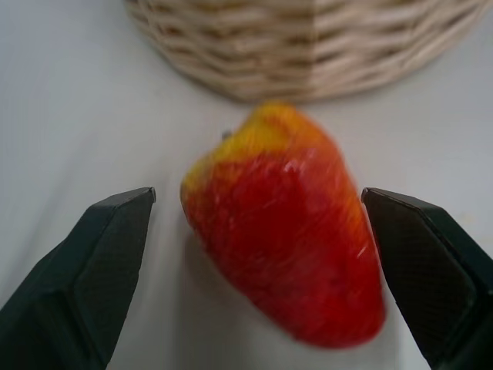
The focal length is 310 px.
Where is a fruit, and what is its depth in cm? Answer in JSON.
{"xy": [293, 240], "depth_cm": 7.3}
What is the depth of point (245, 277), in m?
0.078
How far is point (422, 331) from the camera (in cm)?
7.1
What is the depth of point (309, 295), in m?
0.078
